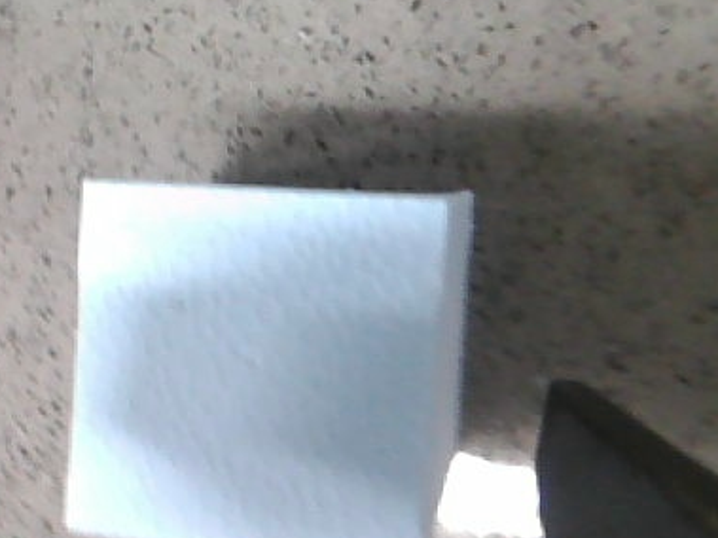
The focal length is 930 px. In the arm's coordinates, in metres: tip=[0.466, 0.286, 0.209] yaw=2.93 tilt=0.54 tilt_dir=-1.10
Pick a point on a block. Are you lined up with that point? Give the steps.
Block: at (271, 336)
Going straight down, the gripper lands at: (326, 430)
Error right in the image ≈ -0.008 m
Error up in the image ≈ 0.015 m
Image right, in the arm's axes = (cos(yaw), sin(yaw)) = (cos(2.93), sin(2.93)) = (-0.978, 0.210)
Image up, in the arm's axes = (-sin(yaw), cos(yaw)) = (-0.210, -0.978)
Move = error right × image right + error up × image up = -0.008 × (-0.978, 0.210) + 0.015 × (-0.210, -0.978) = (0.005, -0.016) m
Target = tip + move = (0.466, 0.286) + (0.005, -0.016) = (0.471, 0.270) m
Distance to move = √(0.005² + (-0.016)²) = 0.017 m
Lined up (within 0.02 m)? 0.017 < 0.02, so yes
